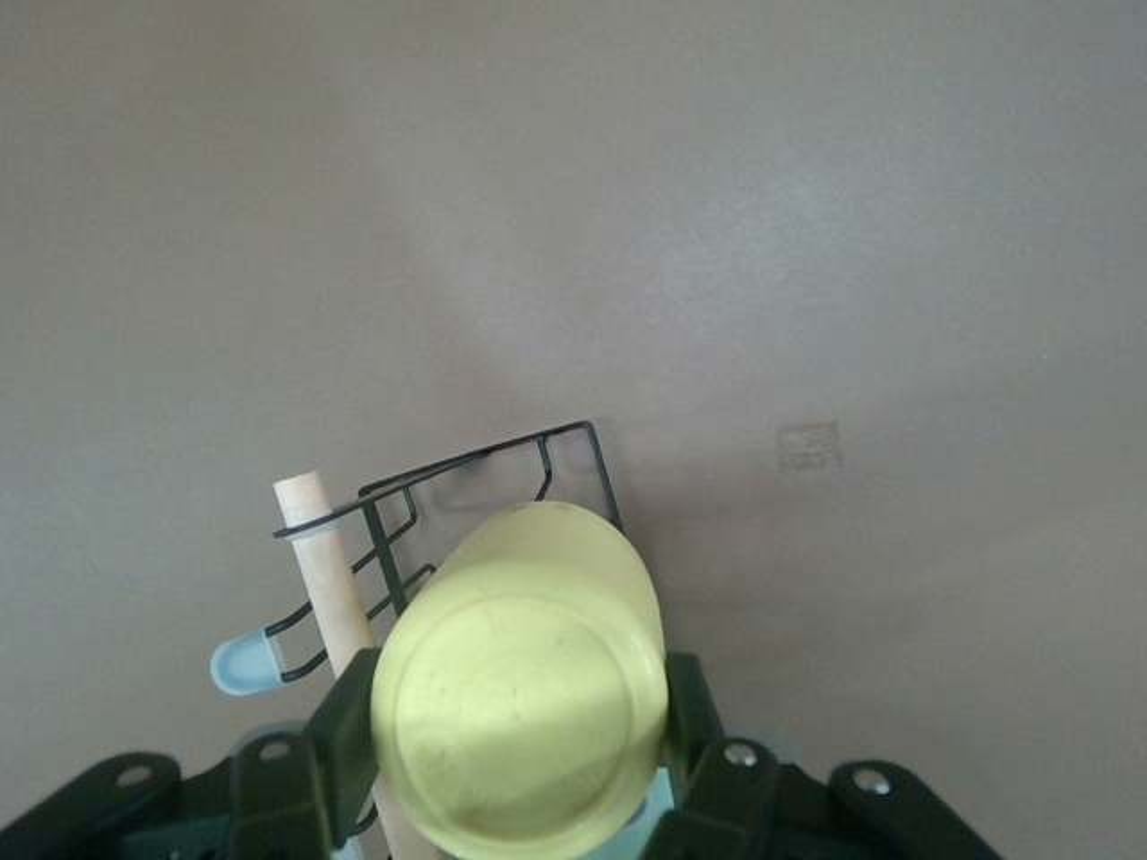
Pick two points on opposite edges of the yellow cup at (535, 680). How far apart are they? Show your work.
True size ≈ 5.4 cm
Opposite edges: (375, 680), (664, 680)
Size in pixels = 664 − 375 = 289 px
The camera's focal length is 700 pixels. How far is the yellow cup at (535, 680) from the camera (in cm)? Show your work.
Distance = focal length × true size ÷ size in pixels = 700 × 5.4 ÷ 289 = 13.1 cm
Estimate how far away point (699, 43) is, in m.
0.335
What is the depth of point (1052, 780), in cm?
34.0
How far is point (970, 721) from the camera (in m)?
0.343
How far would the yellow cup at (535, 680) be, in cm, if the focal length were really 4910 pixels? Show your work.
Distance = focal length × true size ÷ size in pixels = 4910 × 5.4 ÷ 289 = 91.7 cm
